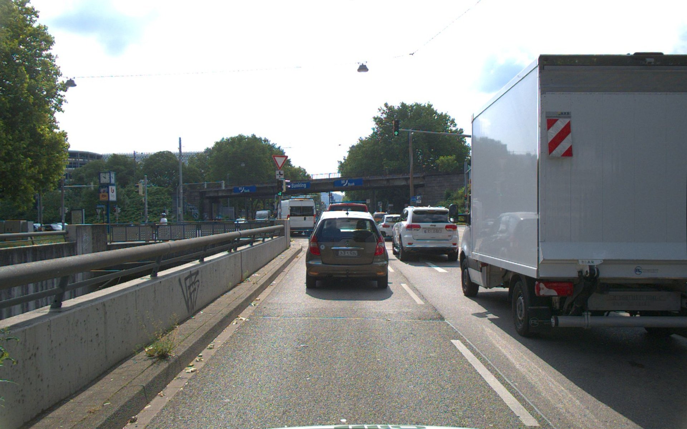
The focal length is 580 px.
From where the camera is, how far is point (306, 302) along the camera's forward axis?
10181 mm

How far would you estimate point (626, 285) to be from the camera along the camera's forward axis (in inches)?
281

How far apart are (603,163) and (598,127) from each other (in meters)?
0.40

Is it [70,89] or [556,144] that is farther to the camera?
[70,89]

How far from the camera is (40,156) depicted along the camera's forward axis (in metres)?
37.9

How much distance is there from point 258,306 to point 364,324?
8.10ft

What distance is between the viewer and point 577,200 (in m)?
6.49

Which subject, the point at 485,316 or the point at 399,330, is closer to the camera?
the point at 399,330

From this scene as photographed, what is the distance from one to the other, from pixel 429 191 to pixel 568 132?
71321 millimetres

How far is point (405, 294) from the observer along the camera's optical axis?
11243 mm

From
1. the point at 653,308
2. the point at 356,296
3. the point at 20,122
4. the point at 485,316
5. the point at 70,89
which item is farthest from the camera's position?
the point at 70,89

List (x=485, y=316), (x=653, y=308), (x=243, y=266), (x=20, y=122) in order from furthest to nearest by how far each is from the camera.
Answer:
(x=20, y=122) > (x=243, y=266) > (x=485, y=316) > (x=653, y=308)

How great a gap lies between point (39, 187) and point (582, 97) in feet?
127

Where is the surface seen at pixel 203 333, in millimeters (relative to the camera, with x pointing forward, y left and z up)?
(6830, 1721, -1383)

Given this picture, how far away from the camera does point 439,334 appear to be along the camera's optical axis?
7.48 m

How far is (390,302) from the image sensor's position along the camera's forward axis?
407 inches

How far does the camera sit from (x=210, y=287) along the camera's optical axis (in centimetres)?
901

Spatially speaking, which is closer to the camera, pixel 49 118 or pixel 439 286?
pixel 439 286

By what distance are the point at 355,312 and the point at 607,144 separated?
4.47m

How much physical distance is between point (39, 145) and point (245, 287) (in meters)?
32.6

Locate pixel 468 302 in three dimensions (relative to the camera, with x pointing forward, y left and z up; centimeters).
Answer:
(1046, -216, -158)

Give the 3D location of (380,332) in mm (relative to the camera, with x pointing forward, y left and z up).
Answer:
(7577, -407, -1517)

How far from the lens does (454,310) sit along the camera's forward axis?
941 cm
